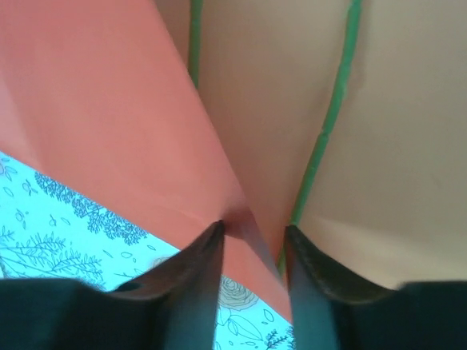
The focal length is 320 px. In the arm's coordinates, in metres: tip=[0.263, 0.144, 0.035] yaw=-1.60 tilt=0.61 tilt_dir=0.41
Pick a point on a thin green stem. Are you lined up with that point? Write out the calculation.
Thin green stem: pixel (338, 96)
Spot straight below the gripper: (264, 215)
Error right in the picture ≈ 0.033 m
Error up in the picture ≈ 0.061 m
Picture right, in the arm's axes = (cos(yaw), sin(yaw)) = (cos(-1.60), sin(-1.60)) = (-0.029, -1.000)
Picture up, in the arm's axes = (-sin(yaw), cos(yaw)) = (1.000, -0.029)
Move = error right × picture right + error up × picture up = 0.033 × (-0.029, -1.000) + 0.061 × (1.000, -0.029) = (0.060, -0.035) m
Goal = tip + move = (0.263, 0.144) + (0.060, -0.035) = (0.323, 0.109) m
Length of the move = √(0.060² + (-0.035)²) = 0.069 m
Lined up (within 0.02 m)? 0.069 ≥ 0.02, so no
